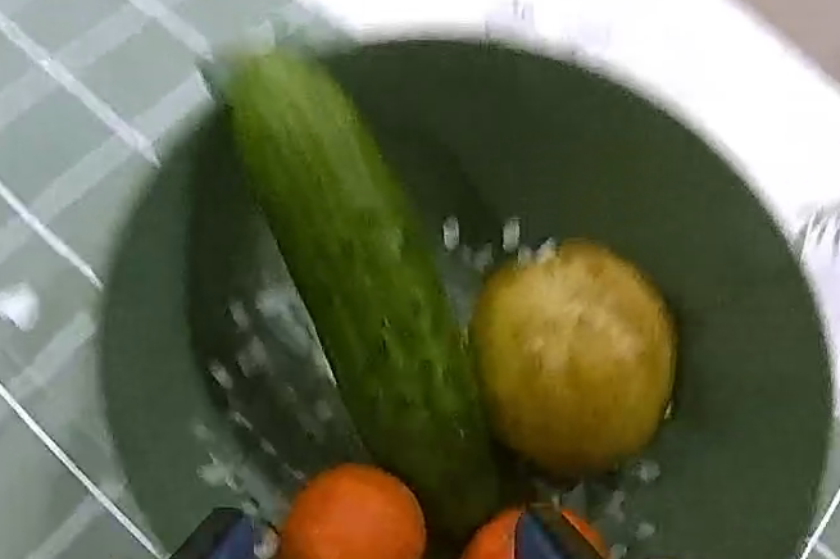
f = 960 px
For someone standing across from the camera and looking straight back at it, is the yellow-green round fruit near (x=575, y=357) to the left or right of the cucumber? left
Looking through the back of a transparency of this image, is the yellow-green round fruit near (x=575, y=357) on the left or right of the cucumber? left
